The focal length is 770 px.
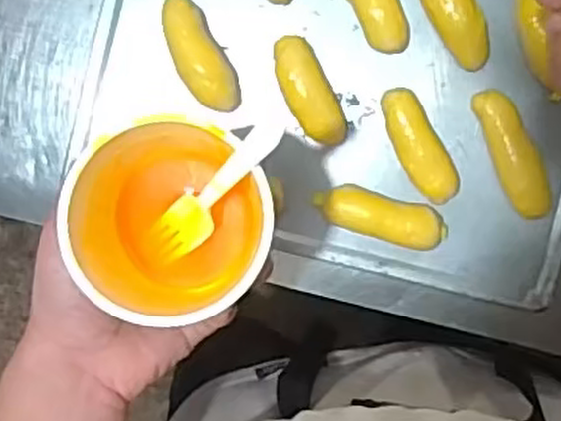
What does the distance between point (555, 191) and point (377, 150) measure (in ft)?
0.394

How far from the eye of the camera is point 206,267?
0.417 meters

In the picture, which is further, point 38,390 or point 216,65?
point 216,65

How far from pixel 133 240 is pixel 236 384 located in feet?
0.670

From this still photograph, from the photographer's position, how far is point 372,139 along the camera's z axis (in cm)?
50.1

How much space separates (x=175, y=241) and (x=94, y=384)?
0.268 feet

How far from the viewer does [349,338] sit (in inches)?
26.89

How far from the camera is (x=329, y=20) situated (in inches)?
19.54

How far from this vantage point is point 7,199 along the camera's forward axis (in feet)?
1.725

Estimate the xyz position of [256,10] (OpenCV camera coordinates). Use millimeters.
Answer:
(-15, -132, 499)

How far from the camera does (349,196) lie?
19.25 inches

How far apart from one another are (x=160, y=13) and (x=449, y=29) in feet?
0.608

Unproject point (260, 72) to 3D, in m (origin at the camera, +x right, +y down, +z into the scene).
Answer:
(-0.013, -0.092, 0.506)

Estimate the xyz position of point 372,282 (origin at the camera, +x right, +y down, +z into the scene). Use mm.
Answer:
(63, 47, 522)

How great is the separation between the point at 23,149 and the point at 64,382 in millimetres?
199

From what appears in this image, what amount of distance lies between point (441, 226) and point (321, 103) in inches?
4.44

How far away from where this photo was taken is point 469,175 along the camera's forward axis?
50.1 cm

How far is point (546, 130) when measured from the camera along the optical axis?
0.490 meters

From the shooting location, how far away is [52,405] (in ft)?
1.234
